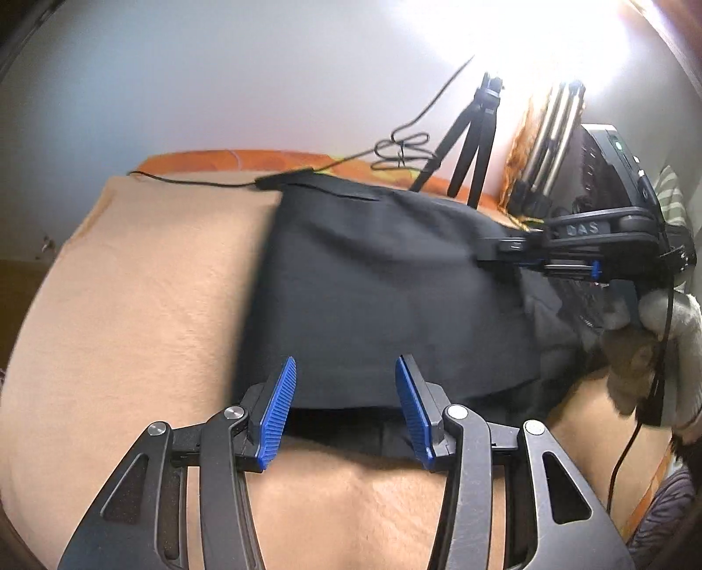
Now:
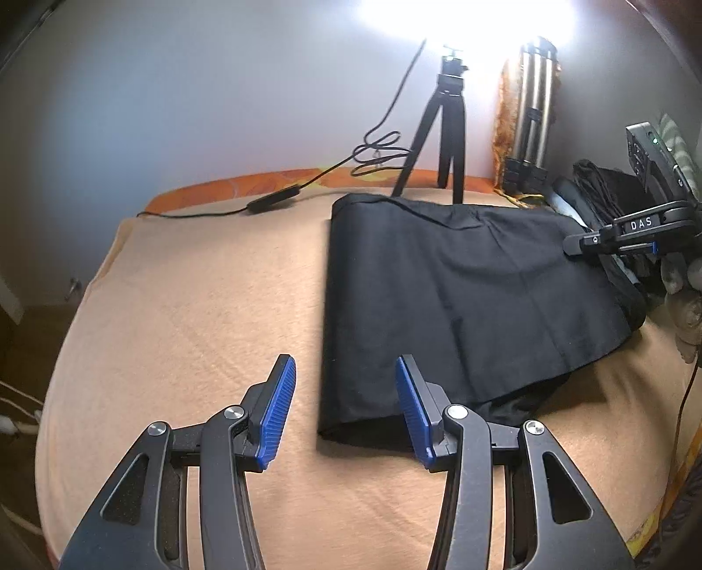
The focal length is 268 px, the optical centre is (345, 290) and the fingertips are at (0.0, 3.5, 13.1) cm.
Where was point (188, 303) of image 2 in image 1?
[180, 280]
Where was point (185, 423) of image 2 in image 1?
[183, 422]
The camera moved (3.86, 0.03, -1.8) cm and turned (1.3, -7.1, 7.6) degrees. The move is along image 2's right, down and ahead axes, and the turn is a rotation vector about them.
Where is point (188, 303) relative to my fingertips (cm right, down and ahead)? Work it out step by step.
In image 1: (180, 280)
Lens distortion: significant, but it mostly cancels in the depth
With the camera's turn undone = (180, 280) rotated by (-1.3, 7.1, -7.6) degrees = (223, 305)
Parallax in x = 223 − 188 = 35 px
Pixels from centre = 223 − 345 = -122 px
Depth = (focal length × move right − pixels from centre × move ahead) / parallax = (268 × 3.86 − (-122) × (-1.8)) / 35 = (1034.48 − 219.6) / 35 = 814.88 / 35 = 23.3 cm
Right of the camera ≈ -15.5 cm
Down from the camera ≈ 1.3 cm
Offset = (right, down, depth) − fingertips = (-15.5, 1.3, 23.3) − (0.0, 3.5, 13.1) = (-15.5, -2.2, 10.2) cm
Between the fingers? no
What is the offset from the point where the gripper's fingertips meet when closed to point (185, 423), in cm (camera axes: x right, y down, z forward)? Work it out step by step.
In image 1: (183, 422)
Lens distortion: too large to triangulate
Estimated depth ≈ 15.2 cm
Right of the camera ≈ -11.6 cm
Down from the camera ≈ 9.7 cm
Offset = (right, down, depth) − fingertips = (-11.6, 9.7, 15.2) − (0.0, 3.5, 13.1) = (-11.6, 6.2, 2.1) cm
Between the fingers? no
